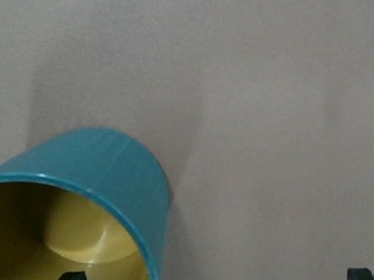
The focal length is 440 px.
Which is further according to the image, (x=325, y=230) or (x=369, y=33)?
(x=325, y=230)

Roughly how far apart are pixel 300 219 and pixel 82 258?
11.7 centimetres

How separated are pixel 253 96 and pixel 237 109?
11mm

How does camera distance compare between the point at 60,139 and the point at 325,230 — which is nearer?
the point at 60,139

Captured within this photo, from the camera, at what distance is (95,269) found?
9.27 inches

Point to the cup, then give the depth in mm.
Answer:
(102, 172), 162 mm

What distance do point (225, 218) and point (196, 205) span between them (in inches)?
0.68

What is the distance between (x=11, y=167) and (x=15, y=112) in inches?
3.27

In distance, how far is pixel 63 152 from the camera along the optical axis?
0.579 ft

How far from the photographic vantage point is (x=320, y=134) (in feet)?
0.748

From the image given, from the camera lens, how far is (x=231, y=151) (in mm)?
231

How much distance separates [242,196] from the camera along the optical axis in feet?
0.772

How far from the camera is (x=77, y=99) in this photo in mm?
227

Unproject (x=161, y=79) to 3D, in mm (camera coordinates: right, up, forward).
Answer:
(-12, 30, 224)

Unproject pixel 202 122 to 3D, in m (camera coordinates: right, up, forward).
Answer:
(0.009, 0.009, 0.228)

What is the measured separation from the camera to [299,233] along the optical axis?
23.9 cm

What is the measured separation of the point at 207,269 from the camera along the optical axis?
0.244 metres
